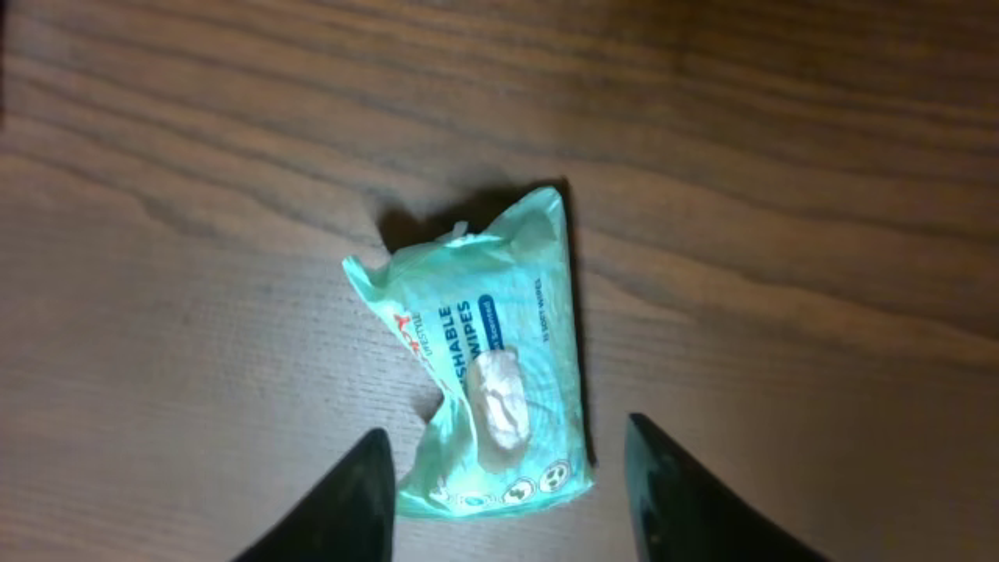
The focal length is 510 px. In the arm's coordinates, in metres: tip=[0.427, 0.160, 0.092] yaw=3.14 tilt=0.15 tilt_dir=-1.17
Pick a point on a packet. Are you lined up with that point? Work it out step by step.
Packet: at (470, 291)
Spot straight below the gripper: (508, 330)
Error right in the picture ≈ -0.012 m
Error up in the picture ≈ 0.012 m
Picture right, in the arm's axes = (cos(yaw), sin(yaw)) = (cos(3.14), sin(3.14)) = (-1.000, 0.002)
Picture up, in the arm's axes = (-sin(yaw), cos(yaw)) = (-0.002, -1.000)
Move = error right · picture right + error up · picture up = -0.012 · (-1.000, 0.002) + 0.012 · (-0.002, -1.000) = (0.012, -0.012) m
New position = tip + move = (0.427, 0.160) + (0.012, -0.012) = (0.439, 0.148) m
Distance to move = √(0.012² + (-0.012)²) = 0.017 m
Lined up (within 0.02 m)? 0.017 < 0.02, so yes
